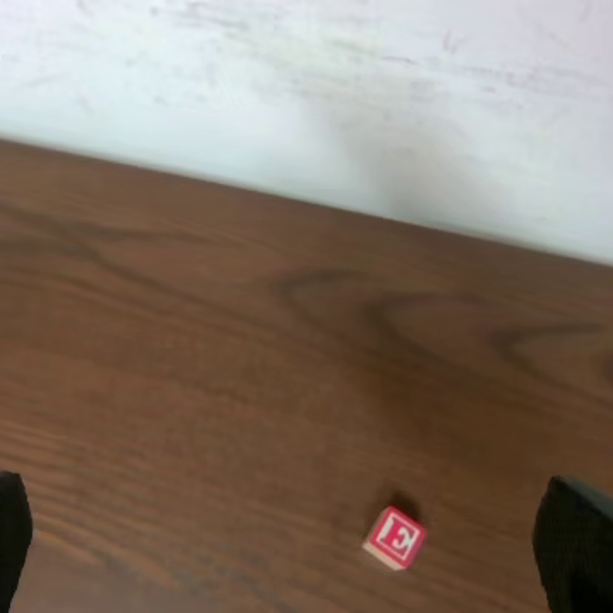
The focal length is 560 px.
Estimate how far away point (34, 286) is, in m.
0.50
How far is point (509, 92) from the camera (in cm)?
42.9
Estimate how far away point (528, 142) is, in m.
0.46
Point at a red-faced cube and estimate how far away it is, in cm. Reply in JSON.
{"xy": [397, 535], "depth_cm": 37.7}
